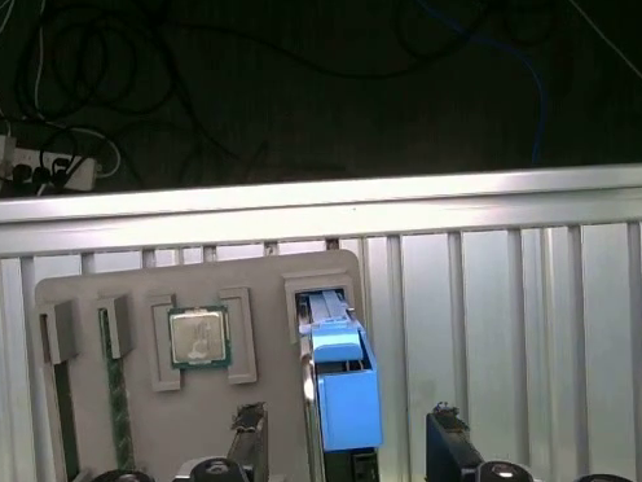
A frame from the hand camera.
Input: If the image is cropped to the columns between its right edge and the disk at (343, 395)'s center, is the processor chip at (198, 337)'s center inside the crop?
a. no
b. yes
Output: a
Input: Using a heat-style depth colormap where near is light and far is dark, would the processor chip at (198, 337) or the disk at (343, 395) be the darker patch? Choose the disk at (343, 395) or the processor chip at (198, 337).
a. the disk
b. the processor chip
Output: b
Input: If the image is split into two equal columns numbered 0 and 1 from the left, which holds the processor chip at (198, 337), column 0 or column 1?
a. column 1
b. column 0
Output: b
